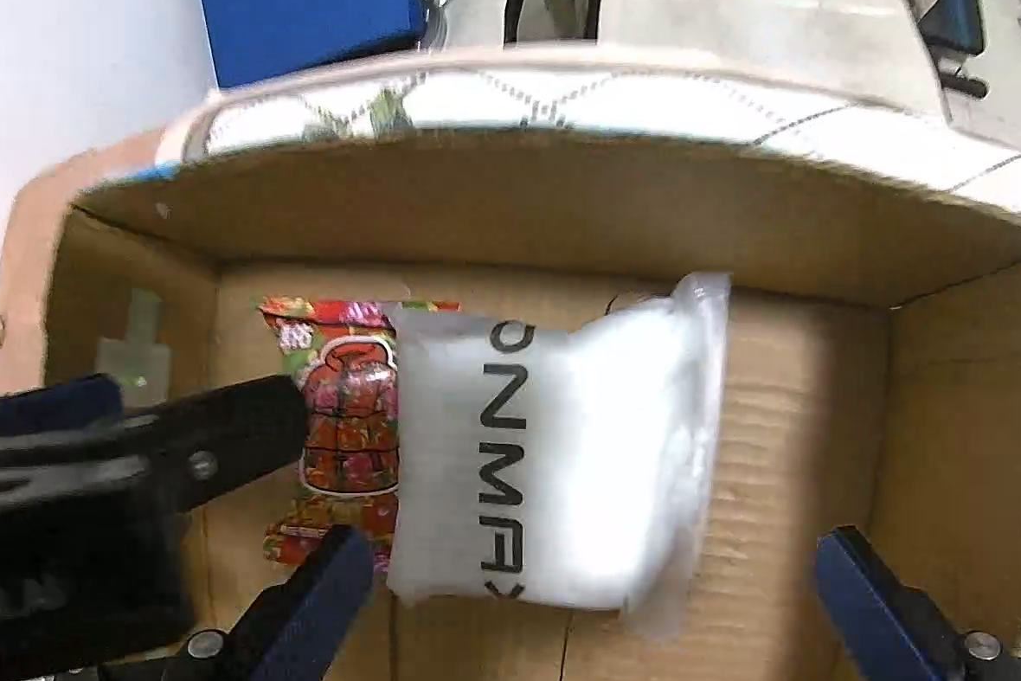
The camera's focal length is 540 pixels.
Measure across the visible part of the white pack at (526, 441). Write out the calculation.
Physical span ≈ 9.6 cm
Edges: (399, 439), (716, 444)
Span in pixels = √((716 − 399)² + (444 − 439)²) = 317 px
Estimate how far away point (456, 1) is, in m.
0.514
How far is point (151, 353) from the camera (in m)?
0.181
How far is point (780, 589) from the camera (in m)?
0.191
